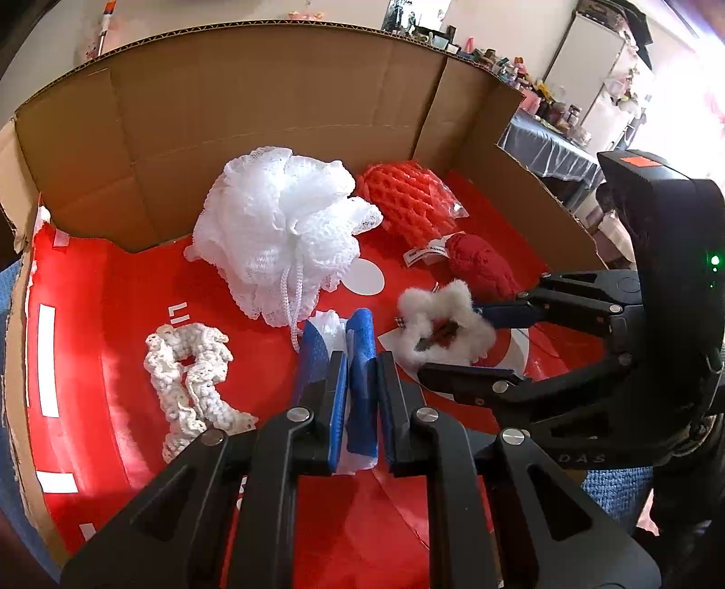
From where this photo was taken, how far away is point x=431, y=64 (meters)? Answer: 0.146 meters
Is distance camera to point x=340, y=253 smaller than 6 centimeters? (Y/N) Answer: N
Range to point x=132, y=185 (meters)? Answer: 0.115 meters
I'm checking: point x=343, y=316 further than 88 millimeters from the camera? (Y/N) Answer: Y
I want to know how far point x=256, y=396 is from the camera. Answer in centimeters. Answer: 12.5 centimeters
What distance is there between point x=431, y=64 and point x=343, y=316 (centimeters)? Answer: 18.6 centimeters
